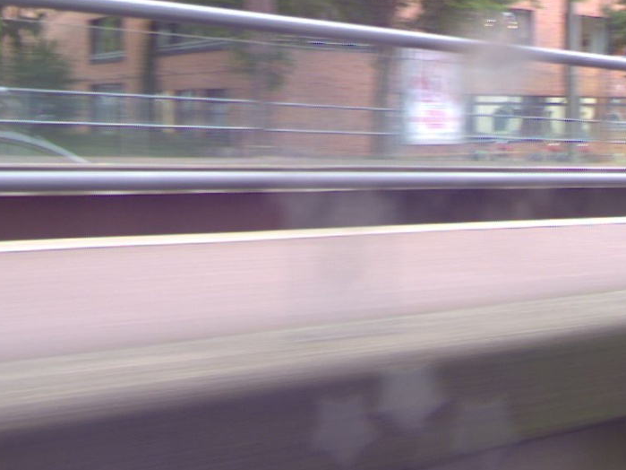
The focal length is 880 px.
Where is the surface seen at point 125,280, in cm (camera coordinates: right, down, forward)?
(-79, 18, 378)

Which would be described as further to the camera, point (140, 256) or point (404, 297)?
point (140, 256)

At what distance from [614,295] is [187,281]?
184 centimetres

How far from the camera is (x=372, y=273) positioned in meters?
4.22

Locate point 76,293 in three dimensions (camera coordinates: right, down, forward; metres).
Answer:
(-0.92, 0.22, 3.50)

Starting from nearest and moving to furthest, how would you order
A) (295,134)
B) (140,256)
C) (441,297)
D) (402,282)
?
(441,297), (402,282), (140,256), (295,134)

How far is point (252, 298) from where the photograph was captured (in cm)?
359

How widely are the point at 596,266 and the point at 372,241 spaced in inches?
48.9

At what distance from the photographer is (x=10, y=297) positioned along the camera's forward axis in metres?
3.39

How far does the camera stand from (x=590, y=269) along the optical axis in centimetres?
441

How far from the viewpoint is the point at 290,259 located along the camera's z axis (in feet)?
14.5

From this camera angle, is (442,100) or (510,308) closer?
(510,308)

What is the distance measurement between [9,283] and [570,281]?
249 centimetres

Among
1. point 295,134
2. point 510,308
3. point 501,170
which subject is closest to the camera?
point 510,308

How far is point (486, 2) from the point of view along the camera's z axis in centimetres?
2666

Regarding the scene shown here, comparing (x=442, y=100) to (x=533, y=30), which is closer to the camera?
(x=442, y=100)

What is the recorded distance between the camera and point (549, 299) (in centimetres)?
373

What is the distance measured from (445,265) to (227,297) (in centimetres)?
132

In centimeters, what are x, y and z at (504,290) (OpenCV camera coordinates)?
(84, 23, 388)

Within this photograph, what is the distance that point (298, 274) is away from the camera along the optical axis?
154 inches

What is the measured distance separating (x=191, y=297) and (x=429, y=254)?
5.10 feet

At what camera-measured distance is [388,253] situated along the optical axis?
477 cm

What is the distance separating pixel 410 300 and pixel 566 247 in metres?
1.98
